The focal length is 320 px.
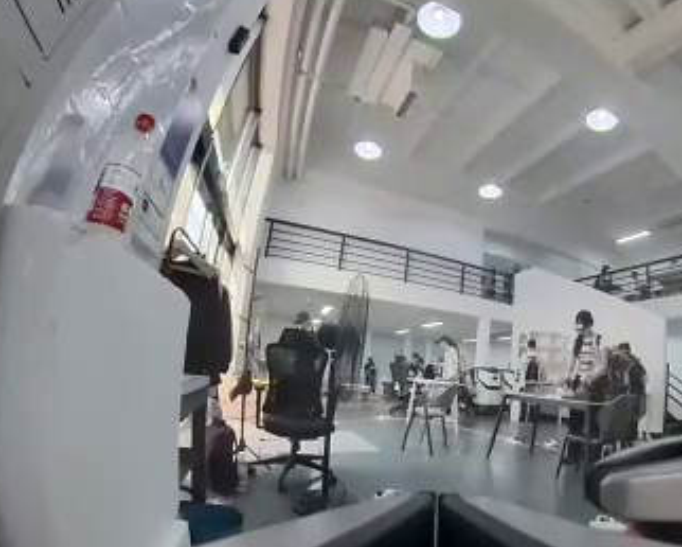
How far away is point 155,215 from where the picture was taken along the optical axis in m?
1.552

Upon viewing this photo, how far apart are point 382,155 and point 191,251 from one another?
16.253ft

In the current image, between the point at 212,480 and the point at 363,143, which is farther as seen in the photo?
the point at 363,143

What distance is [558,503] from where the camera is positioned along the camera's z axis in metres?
1.433

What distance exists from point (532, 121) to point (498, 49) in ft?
4.536

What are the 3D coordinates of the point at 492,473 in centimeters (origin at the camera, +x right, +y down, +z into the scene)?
(122.7, 169.2, 214.4)

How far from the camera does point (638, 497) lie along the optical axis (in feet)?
0.267

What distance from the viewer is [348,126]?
18.456 feet

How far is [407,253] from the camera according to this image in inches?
257.70

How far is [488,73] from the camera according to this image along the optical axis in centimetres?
397.2

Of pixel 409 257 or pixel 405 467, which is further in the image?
pixel 409 257

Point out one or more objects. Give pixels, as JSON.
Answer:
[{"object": "white panel", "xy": [68, 418]}]

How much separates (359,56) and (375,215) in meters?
3.092

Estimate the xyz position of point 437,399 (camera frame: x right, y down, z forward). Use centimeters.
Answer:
(100.0, 134.6, 313.1)

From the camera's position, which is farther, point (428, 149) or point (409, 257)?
point (409, 257)

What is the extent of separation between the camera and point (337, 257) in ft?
21.606

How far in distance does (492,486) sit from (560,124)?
5247 millimetres

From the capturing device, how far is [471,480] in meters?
2.031
